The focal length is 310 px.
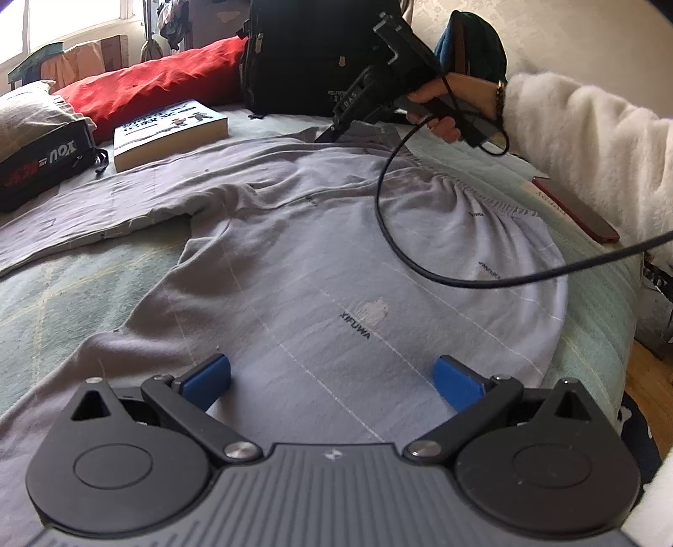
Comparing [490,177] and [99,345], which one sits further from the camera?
[490,177]

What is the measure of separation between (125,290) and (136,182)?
20.8 cm

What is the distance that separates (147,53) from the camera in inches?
46.68

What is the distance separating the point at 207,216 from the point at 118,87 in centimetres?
70.7

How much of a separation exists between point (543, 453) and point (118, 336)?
0.622 ft

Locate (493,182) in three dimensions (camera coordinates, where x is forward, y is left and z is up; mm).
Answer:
(359, -210, 134)

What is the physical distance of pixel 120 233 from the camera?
0.21 metres

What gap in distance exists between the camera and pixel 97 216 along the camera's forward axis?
0.25 m

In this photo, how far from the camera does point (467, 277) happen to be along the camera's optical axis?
0.649 feet

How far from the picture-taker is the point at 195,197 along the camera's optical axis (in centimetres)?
21.9

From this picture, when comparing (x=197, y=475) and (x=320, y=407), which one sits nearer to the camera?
(x=197, y=475)

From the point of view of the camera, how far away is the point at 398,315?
170mm

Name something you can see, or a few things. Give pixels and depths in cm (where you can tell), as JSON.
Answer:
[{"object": "white fleecy sleeve", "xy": [589, 139]}, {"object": "grey trousers", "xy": [319, 269], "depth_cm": 19.3}, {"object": "book", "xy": [168, 134], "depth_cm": 37.5}, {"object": "green bedspread", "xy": [63, 294], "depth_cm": 16.5}, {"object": "black cable", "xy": [400, 254]}]

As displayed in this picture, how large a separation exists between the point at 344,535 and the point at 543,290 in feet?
0.75

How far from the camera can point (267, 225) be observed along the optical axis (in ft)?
0.73

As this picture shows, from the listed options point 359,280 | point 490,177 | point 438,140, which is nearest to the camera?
point 359,280

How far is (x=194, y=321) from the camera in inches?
6.26

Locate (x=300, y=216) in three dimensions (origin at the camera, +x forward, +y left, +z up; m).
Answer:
(0.235, 0.024, 0.052)
